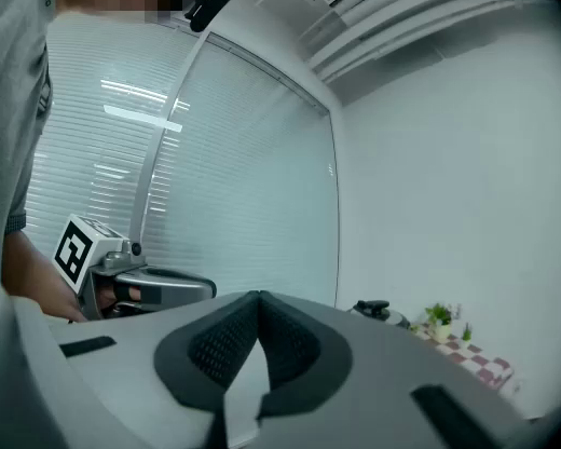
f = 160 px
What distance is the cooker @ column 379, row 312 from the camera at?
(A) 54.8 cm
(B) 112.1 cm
A
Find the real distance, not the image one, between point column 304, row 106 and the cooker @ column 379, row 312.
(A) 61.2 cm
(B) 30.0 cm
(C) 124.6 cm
C
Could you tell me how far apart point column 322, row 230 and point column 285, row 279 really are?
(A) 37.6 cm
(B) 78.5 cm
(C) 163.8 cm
A
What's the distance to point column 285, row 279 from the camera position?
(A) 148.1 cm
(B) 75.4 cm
B
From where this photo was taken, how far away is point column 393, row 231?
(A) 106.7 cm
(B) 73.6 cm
A
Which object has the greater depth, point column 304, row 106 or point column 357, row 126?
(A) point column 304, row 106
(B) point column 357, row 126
B
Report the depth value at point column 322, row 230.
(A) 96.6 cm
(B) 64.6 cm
A
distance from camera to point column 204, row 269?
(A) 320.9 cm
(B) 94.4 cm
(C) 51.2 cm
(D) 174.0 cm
C
